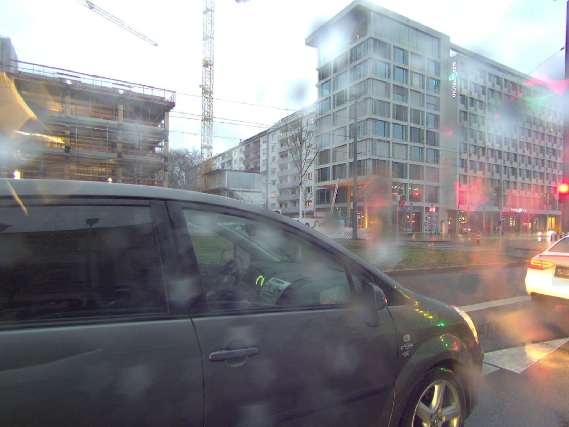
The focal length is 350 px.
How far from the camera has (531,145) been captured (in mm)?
79097

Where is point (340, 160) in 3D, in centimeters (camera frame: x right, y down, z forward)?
(977, -877, 6125)

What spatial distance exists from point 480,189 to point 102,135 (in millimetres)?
65841

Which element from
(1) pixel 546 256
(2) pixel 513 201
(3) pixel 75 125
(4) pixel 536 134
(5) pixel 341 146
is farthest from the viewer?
(4) pixel 536 134

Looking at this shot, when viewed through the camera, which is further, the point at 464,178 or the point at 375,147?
the point at 464,178

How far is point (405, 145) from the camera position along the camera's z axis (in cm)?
6010

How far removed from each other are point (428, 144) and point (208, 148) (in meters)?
40.3

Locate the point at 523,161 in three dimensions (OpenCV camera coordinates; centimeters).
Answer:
(5110, -1061, 7657)

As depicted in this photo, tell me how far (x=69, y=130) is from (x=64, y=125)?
592 cm

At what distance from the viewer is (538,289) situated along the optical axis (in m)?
5.65

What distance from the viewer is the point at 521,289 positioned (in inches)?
231

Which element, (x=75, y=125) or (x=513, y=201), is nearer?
(x=75, y=125)

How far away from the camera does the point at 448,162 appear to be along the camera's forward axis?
64954 mm

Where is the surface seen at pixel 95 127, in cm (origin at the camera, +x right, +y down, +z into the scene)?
(-2288, -993, 4163)

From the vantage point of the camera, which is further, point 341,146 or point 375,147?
point 341,146

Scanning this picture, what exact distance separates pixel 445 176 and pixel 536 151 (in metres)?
30.8

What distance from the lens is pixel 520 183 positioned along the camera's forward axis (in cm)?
7632

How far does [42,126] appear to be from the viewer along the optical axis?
4188 cm

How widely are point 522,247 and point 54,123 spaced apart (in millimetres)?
46478

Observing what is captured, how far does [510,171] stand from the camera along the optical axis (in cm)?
7490

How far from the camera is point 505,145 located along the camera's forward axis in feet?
239

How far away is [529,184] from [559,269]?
289 ft

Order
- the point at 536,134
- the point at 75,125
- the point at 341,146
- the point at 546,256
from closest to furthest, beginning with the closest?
the point at 546,256, the point at 75,125, the point at 341,146, the point at 536,134
